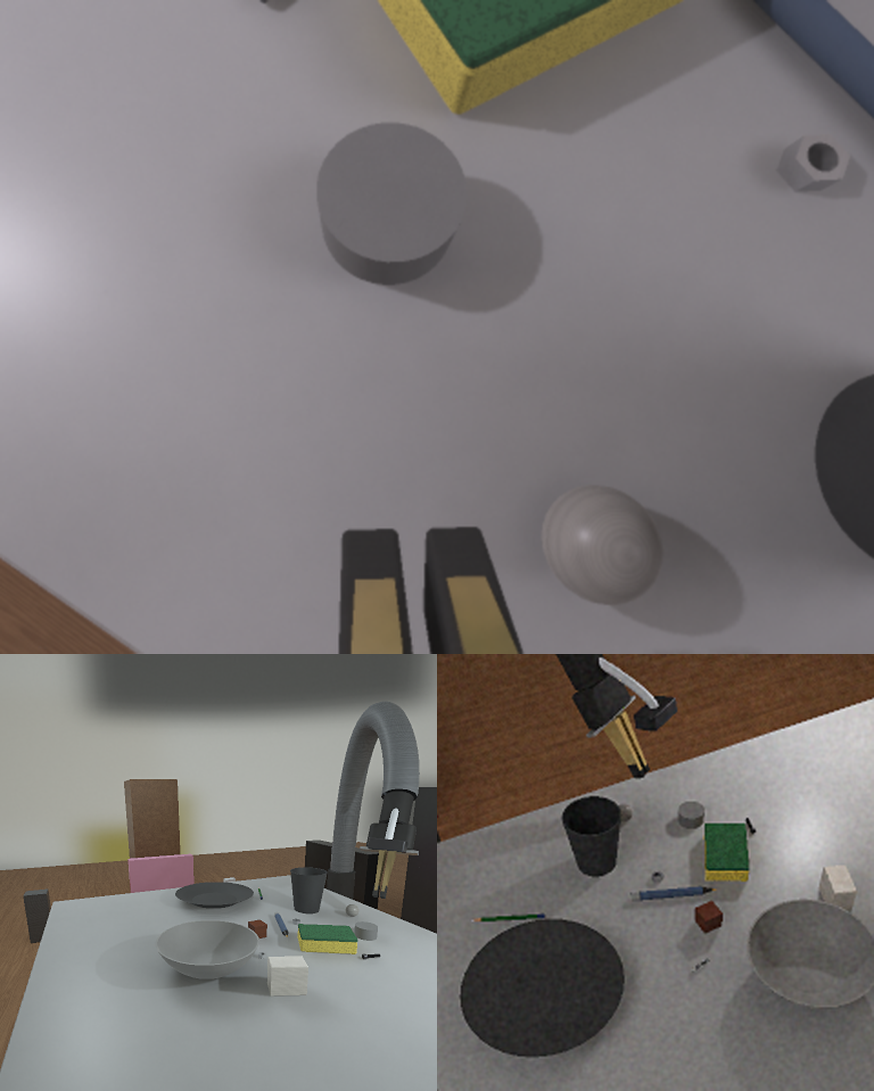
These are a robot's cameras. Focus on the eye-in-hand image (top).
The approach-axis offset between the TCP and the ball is 1.0 in.
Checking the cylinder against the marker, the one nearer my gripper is the cylinder.
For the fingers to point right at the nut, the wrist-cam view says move up.
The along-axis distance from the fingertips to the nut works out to 4.1 in.
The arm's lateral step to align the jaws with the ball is 1.9 in to the right.
